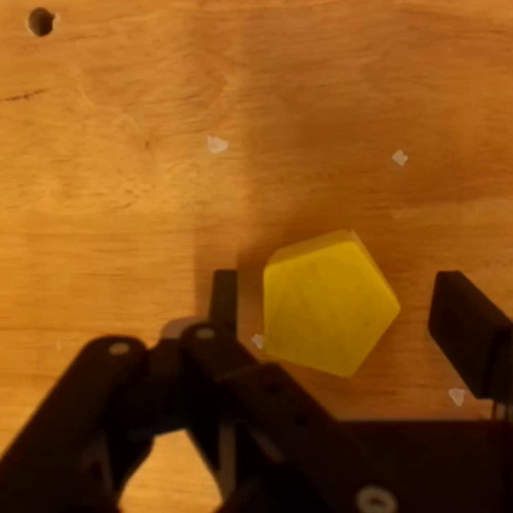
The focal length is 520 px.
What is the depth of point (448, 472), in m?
0.08
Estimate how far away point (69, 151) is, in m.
0.20
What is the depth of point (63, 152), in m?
0.20
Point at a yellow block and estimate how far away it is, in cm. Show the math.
Location: (330, 305)
Edges: (331, 233), (331, 372)
Size in pixels = 372 - 233 = 139 px
True size ≈ 4.7 cm
Distance = focal length * true size / size in pixels = 520 * 4.7 / 139 = 17.6 cm
